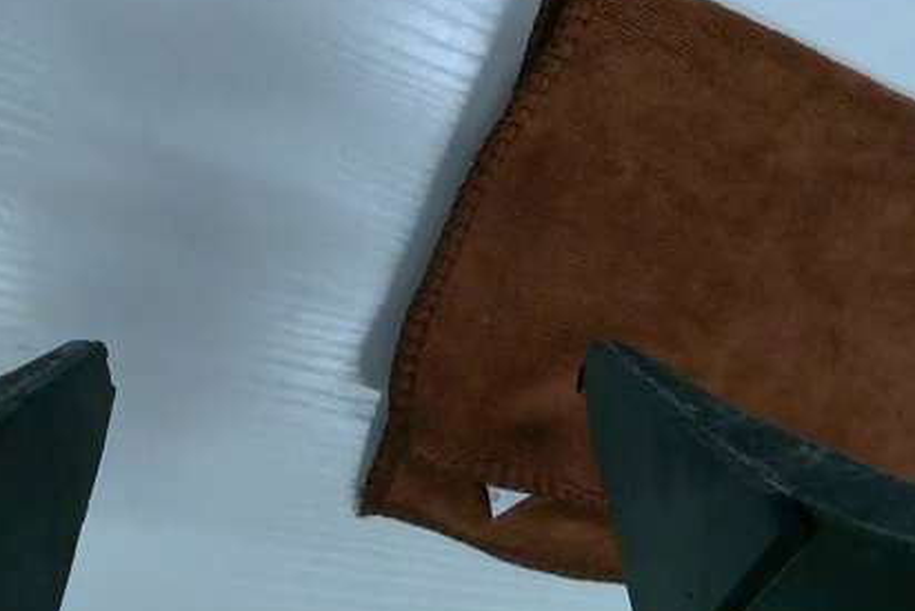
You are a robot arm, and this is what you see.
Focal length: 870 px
Is the gripper currently to the right of the small white tag near column 507, row 498, so that it must move left? no
How far to go forward till I'm level with the small white tag near column 507, row 498? 1.9 cm
